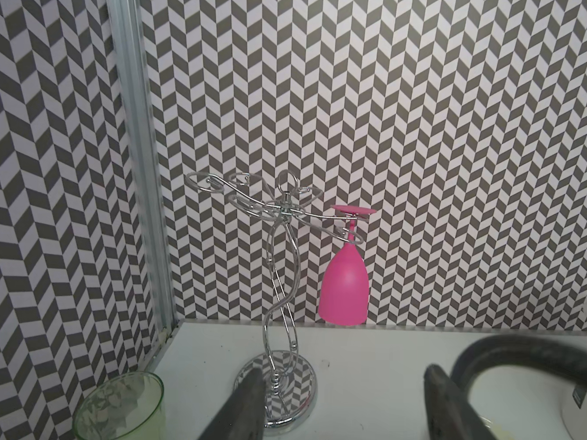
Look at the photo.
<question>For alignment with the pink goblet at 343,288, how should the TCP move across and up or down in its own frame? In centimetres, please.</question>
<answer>right: 1.9 cm, down: 22.2 cm</answer>
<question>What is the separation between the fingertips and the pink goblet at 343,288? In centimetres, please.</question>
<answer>37.0 cm</answer>
